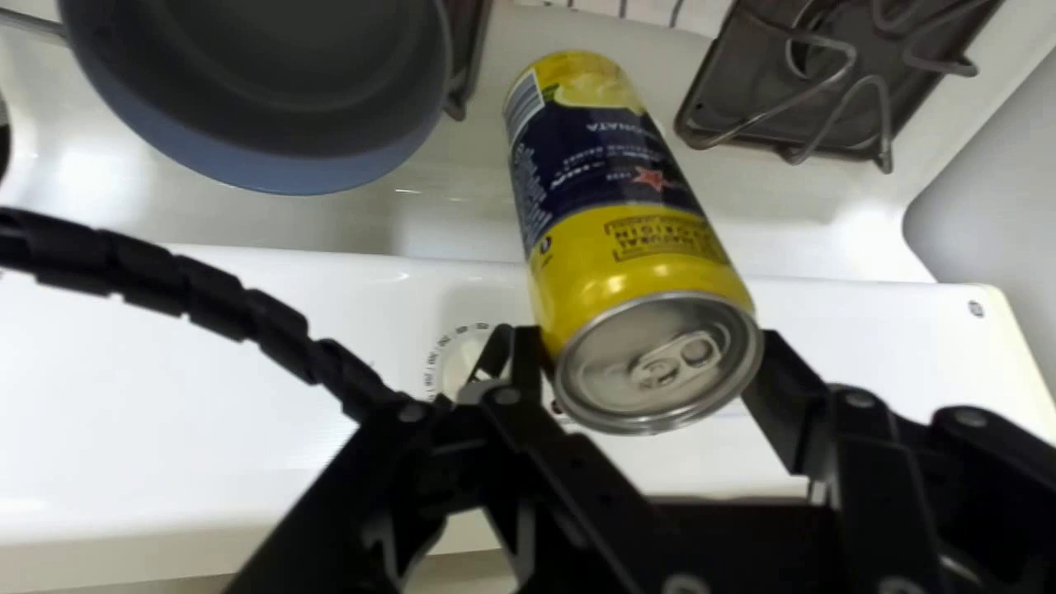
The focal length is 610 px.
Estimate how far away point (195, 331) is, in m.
0.327
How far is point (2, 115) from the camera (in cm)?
38.9
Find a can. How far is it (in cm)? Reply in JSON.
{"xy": [610, 176], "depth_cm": 16.3}
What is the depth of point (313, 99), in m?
0.374
